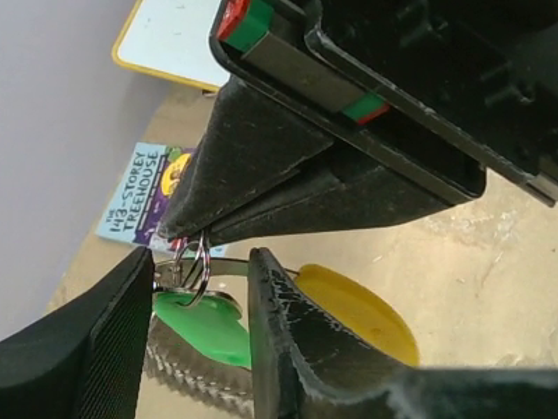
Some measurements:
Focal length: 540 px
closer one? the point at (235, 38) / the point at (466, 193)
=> The point at (235, 38).
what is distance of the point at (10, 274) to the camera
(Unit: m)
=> About 0.606 metres.
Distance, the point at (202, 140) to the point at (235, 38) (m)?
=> About 0.039 metres.
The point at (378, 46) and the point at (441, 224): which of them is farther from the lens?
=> The point at (441, 224).
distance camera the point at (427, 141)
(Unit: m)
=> About 0.101 metres.
